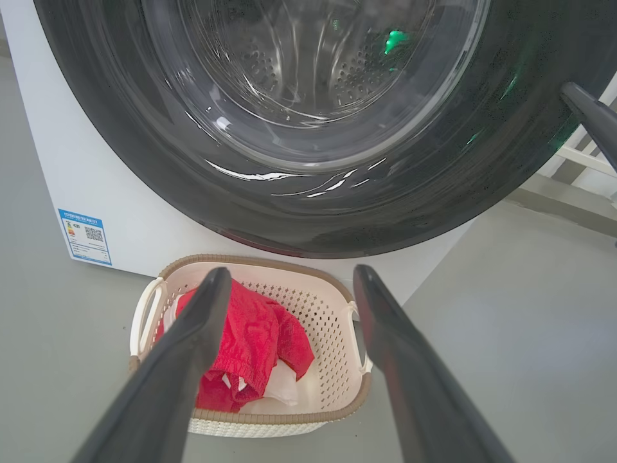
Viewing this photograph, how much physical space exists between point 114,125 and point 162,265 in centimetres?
26.3

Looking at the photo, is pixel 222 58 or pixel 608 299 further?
pixel 608 299

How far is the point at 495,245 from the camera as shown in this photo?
97.9cm

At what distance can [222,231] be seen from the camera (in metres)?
0.404

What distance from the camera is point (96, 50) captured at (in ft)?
0.908

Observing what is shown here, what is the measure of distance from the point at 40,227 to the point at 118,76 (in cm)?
44.7

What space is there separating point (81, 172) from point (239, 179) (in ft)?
0.743

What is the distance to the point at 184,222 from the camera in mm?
449

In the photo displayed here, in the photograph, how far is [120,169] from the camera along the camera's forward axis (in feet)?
1.282

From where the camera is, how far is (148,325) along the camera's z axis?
14.64 inches

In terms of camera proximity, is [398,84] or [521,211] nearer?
[398,84]

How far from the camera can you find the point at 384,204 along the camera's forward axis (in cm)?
36.6

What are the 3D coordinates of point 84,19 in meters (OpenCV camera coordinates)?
(-0.206, -0.196, 0.262)

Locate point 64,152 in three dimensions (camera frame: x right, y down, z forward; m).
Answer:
(-0.315, -0.102, 0.376)

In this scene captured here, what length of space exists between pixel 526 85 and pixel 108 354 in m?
0.603

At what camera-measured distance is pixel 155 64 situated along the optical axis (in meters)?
0.308

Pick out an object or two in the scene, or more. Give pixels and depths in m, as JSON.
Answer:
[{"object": "washing machine", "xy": [91, 193], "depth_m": 0.420}, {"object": "door", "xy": [329, 211], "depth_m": 0.377}]

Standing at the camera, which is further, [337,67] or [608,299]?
[608,299]
